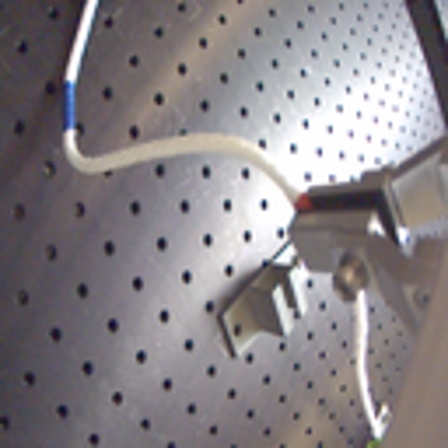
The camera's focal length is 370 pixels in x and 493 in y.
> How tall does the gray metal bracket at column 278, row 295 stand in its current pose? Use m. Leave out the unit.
0.030
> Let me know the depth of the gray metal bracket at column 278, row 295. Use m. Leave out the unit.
0.251
